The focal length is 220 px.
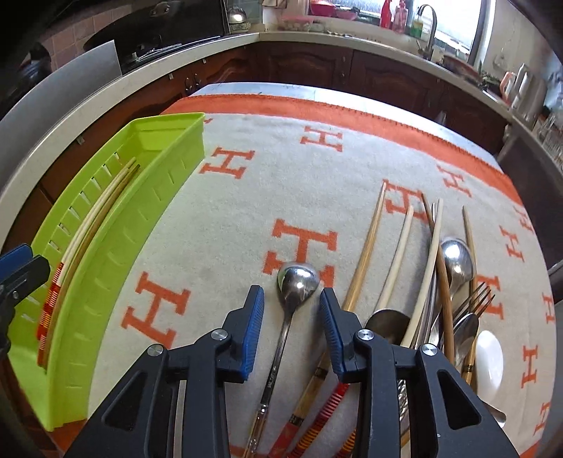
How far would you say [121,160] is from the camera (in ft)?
0.592

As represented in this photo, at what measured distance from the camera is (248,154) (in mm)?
201

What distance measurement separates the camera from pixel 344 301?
127 millimetres

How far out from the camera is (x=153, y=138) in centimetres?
19.4

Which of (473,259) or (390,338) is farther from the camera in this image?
(473,259)

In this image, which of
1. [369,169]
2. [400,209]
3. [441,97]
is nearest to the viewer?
[400,209]

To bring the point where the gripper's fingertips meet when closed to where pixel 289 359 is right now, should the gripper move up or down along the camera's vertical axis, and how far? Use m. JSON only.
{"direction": "down", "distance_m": 0.029}

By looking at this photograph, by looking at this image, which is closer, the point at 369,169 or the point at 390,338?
the point at 390,338

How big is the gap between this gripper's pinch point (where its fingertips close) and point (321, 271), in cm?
2.7

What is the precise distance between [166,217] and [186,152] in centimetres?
6.1

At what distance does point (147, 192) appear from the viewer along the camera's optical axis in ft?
0.427

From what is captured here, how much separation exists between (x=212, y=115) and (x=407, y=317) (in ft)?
1.062

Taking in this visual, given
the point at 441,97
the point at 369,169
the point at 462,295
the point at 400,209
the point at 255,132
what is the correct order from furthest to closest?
the point at 441,97 → the point at 255,132 → the point at 369,169 → the point at 400,209 → the point at 462,295

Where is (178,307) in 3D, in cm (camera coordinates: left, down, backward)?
(7.2, 4.2, -12.0)

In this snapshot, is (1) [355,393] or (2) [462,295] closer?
(1) [355,393]

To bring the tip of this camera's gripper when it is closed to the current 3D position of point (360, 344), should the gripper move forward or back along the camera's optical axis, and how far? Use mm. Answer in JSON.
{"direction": "back", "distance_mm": 56}

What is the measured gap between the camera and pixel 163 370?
2.15 inches

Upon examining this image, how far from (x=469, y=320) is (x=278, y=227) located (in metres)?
0.153

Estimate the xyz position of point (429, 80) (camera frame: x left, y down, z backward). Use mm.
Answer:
(-503, -583, -496)

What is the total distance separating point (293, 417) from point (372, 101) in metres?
0.450

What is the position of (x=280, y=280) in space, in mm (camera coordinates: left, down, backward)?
(7, 24, -131)

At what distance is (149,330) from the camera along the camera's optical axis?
10.9 cm

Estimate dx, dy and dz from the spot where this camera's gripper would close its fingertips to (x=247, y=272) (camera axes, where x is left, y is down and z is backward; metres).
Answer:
(0.029, -0.017, -0.006)

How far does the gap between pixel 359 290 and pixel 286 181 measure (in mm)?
107

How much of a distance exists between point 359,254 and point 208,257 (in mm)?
104

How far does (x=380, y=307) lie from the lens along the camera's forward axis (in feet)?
0.403

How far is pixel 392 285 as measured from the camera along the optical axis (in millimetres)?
130
